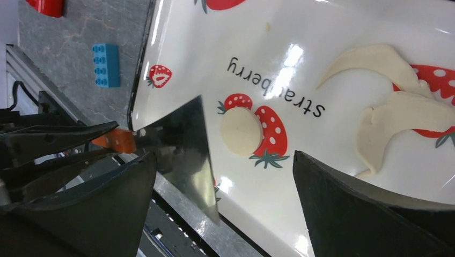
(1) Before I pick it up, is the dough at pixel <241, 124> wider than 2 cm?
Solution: yes
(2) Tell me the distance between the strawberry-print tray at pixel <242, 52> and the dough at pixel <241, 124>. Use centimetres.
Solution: 7.4 cm
